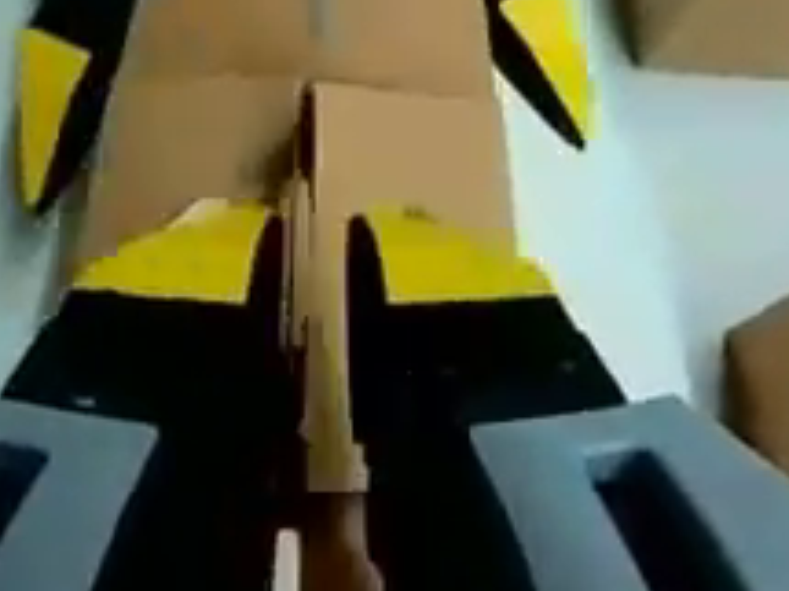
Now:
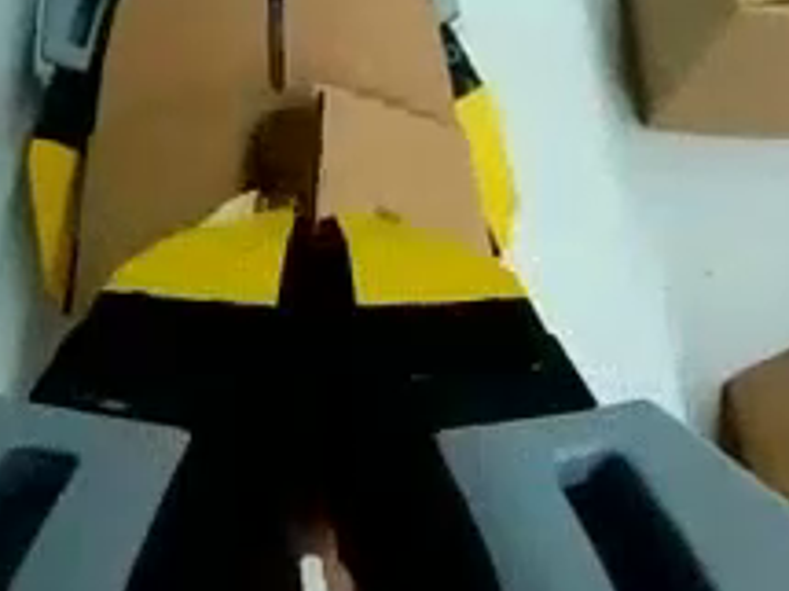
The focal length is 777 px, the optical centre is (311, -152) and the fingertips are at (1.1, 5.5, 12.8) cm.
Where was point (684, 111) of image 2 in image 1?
[678, 52]
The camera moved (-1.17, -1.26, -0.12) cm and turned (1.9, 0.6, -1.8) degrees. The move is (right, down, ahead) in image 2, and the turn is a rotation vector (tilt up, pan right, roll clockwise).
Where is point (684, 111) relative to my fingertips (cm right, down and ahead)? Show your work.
Same point in image 1: (678, 52)
Lens distortion: too large to triangulate
Estimated depth ≈ 27.4 cm
Right of the camera ≈ 15.0 cm
Down from the camera ≈ 10.6 cm
Offset = (right, down, depth) − fingertips = (15.0, 10.6, 27.4) − (1.1, 5.5, 12.8) = (13.9, 5.1, 14.6) cm
Is that point where the fingertips would close? no
